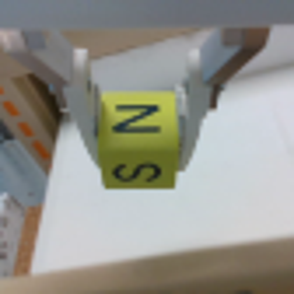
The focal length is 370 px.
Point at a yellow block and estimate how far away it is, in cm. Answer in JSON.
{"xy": [138, 145], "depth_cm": 17.1}
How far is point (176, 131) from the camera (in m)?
0.174
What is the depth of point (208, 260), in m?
0.179
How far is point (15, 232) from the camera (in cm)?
45.0
